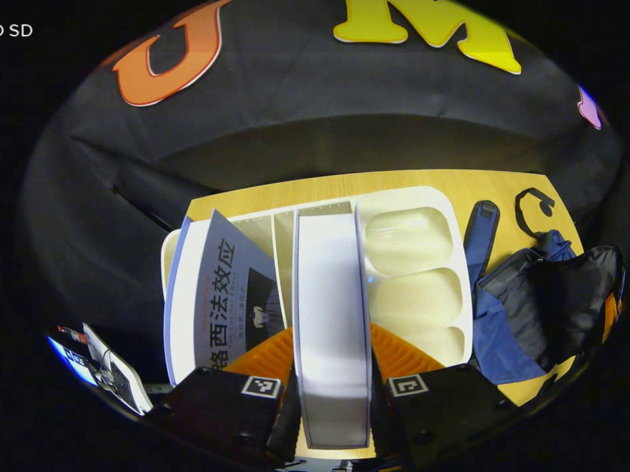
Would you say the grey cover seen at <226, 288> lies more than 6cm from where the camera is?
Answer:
yes
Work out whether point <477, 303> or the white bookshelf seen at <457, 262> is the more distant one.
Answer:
point <477, 303>
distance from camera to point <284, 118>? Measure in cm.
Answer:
30.8
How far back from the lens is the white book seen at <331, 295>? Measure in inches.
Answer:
4.1
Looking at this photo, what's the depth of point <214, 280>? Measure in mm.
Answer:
129
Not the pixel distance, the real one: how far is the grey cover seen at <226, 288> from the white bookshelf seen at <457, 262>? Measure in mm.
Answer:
202
